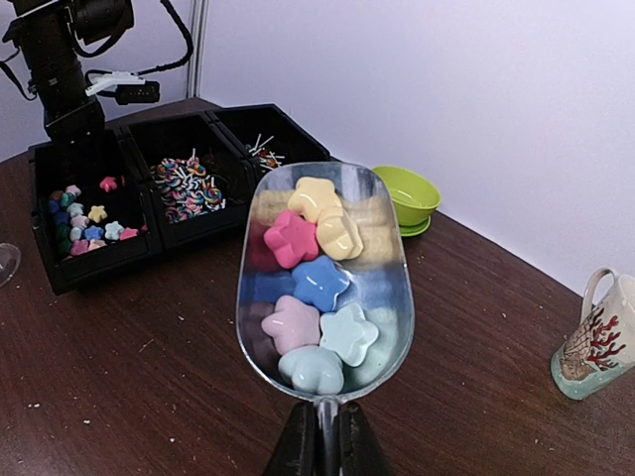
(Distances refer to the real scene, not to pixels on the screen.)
Pixel (199, 288) lies at a distance from pixel (386, 16) of about forty-nine centimetres.
As for pixel (272, 289) and pixel (386, 16), the farther away is pixel (386, 16).
The camera is separated from pixel (387, 164) by fifty-nine centimetres.
With pixel (199, 288) set to zero depth, pixel (476, 178) sits at eighteen centimetres.
Of pixel (370, 325) and pixel (252, 430), the one in front from the camera's view is pixel (370, 325).
From pixel (370, 325) to pixel (272, 289) it is four centimetres.
